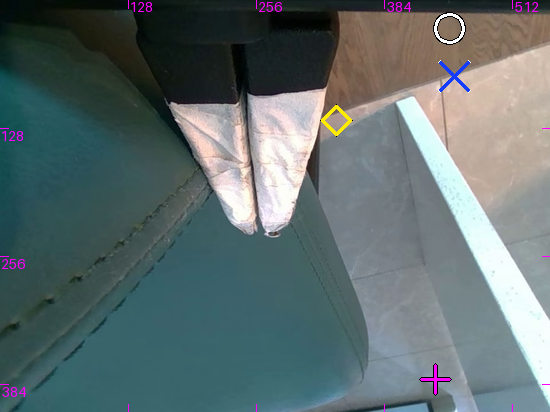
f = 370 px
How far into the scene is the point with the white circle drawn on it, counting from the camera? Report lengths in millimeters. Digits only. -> 690
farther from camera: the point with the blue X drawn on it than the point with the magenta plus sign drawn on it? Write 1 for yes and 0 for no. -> 0
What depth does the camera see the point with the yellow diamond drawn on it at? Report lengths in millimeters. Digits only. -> 833
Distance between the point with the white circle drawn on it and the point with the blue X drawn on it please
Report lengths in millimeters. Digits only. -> 105
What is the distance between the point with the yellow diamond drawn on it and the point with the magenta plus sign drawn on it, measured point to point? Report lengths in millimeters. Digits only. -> 1533
